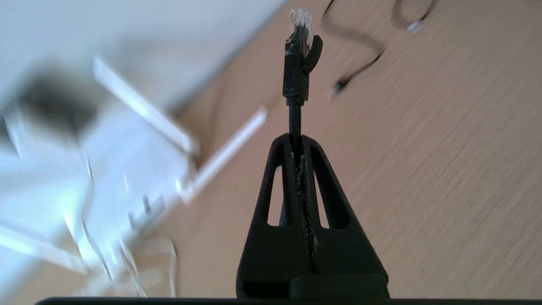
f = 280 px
Prompt: dist point x=375, y=126 to the white router at x=135, y=169? Give it in cm.
Response: About 33.9 cm.

Prompt: Please report the distance between the lens and the white router at x=135, y=169. Give it in cm.
Response: About 39.6 cm.

Prompt: Tell me the distance from the viewpoint to point x=375, y=126. Give it in cm.
Response: About 36.1 cm.

Prompt: Is it the case that point x=27, y=150 is closer to the camera than point x=20, y=72? Write 1 for yes and 0 for no.
Response: 0

Prompt: Which is closer to where the photo was taken from, point x=20, y=261 or point x=234, y=249?
Response: Point x=234, y=249.

Prompt: Please report the distance between the lens and point x=527, y=170. Give it in cm.
Response: About 30.1 cm.

Prompt: How long would a straight line from point x=244, y=229 to point x=234, y=249 be? Give it in cm.
Response: About 2.8 cm.

Prompt: What's the range from the camera to point x=244, y=229? Give it in cm.
Response: About 36.7 cm.

